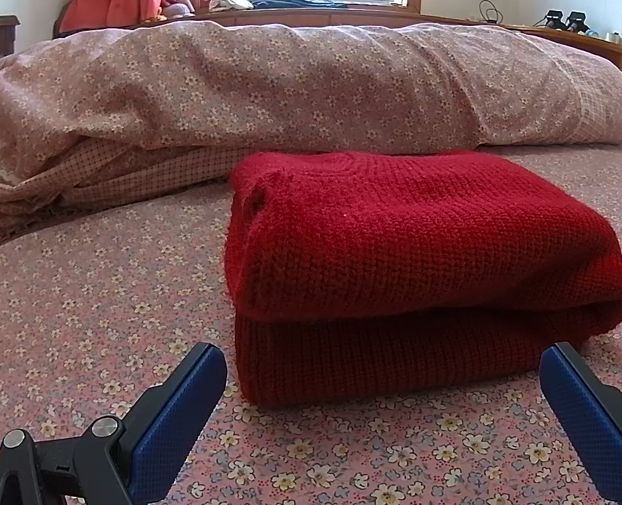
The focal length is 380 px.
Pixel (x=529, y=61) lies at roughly 43.5 centimeters from the camera.
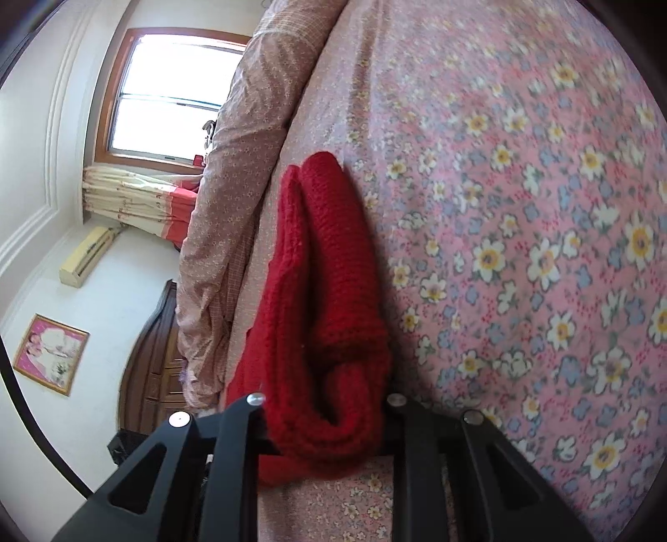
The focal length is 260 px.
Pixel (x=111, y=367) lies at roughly 127.3 centimeters from the camera.
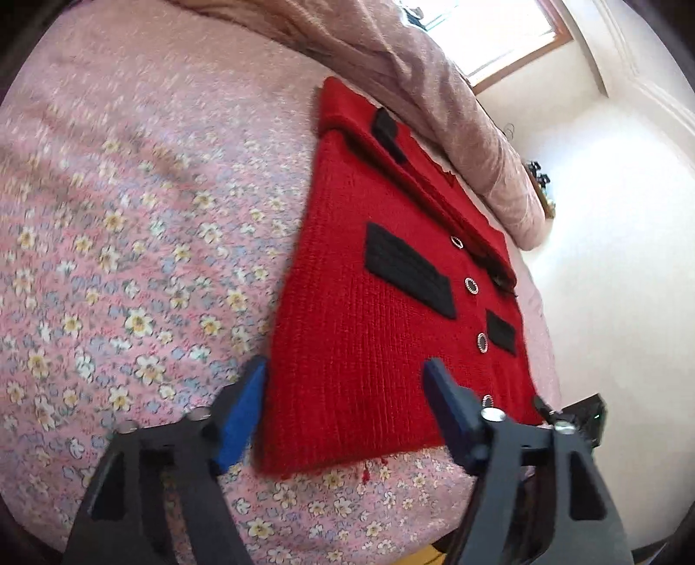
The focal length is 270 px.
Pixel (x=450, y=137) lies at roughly 46.1 centimeters from the camera.
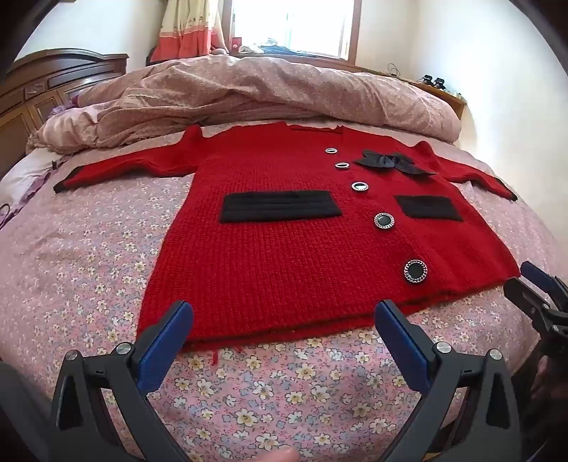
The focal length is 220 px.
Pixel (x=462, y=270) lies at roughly 16.6 centimeters from the camera.
